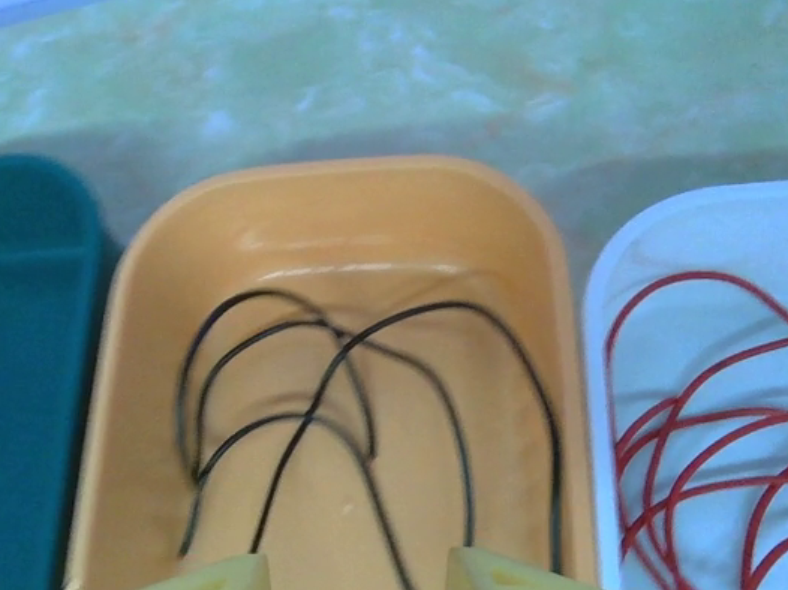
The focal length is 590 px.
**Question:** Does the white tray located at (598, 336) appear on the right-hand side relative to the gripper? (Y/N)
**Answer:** Y

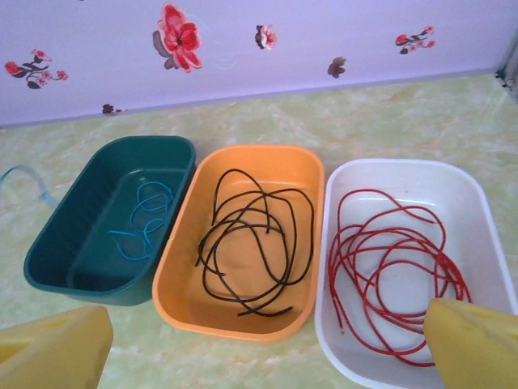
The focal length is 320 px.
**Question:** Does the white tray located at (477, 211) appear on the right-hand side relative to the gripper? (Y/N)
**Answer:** Y

